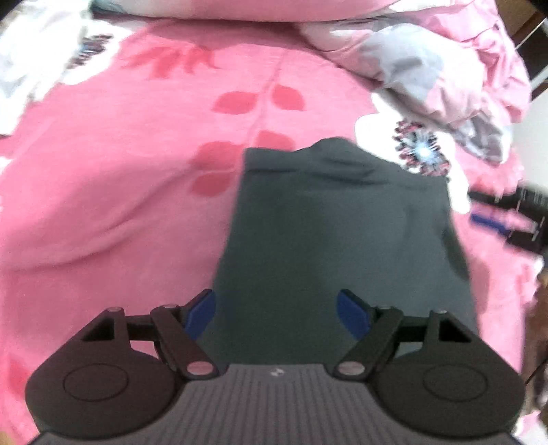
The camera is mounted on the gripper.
[request] depth of the dark folded garment at [329, 246]
[inches]
[reply] 8.5 inches
[request] Of the point at [173, 318] and the crumpled quilt at [428, 68], which is a longer way from the camera?
[reply] The crumpled quilt at [428, 68]
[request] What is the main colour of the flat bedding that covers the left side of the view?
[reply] Pink
[request] The point at [277, 259] is how far from the camera? [inches]
[reply] 8.2 inches
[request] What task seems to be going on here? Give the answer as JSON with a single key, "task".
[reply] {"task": "folding a garment on a bed"}
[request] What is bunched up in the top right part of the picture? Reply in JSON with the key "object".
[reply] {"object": "crumpled blanket or quilt"}
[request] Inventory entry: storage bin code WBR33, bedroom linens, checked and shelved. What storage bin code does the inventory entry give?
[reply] WBR33
[request] Looking at this photo, is the pink fleece blanket at [120, 192] or the point at [352, 313] farther from where the picture was taken?
[reply] The pink fleece blanket at [120, 192]
